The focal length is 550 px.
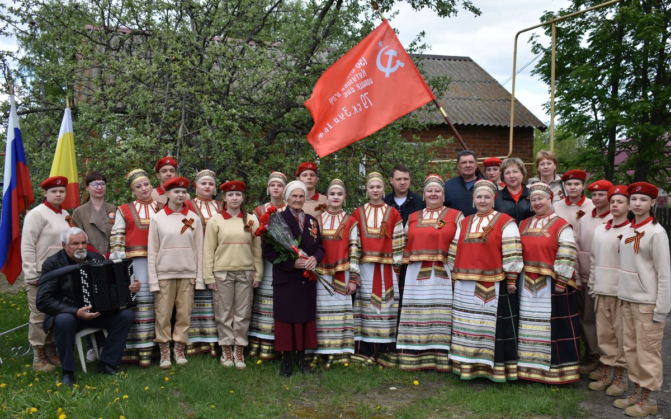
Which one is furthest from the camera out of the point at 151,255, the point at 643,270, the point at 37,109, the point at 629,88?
the point at 629,88

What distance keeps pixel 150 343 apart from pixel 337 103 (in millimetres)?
3203

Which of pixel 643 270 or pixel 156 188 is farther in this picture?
pixel 156 188

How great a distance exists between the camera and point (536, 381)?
509 centimetres

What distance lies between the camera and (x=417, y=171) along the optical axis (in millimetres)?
7129

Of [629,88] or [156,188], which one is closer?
[156,188]

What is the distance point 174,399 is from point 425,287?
2518 millimetres

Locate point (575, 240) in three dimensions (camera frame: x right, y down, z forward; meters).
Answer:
(2.42, 0.32, 5.50)

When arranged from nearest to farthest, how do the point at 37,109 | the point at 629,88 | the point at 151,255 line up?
the point at 151,255
the point at 37,109
the point at 629,88

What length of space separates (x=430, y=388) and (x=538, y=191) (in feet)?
6.90

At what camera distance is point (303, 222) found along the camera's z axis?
5297 mm

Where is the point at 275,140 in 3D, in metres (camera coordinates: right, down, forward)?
(-0.82, -0.95, 7.48)

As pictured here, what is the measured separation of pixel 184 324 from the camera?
215 inches

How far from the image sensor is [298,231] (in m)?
5.22

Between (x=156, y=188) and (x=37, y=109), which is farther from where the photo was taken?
(x=37, y=109)

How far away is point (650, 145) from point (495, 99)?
3729 mm

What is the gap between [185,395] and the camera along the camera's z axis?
15.4 feet

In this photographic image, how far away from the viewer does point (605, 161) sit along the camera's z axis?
508 inches

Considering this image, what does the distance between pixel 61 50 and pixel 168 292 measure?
4.12 m

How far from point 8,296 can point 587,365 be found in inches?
349

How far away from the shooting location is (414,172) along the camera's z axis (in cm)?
711

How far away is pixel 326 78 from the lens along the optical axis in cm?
621

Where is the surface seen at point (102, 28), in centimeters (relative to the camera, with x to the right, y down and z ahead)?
(-310, -241, 727)
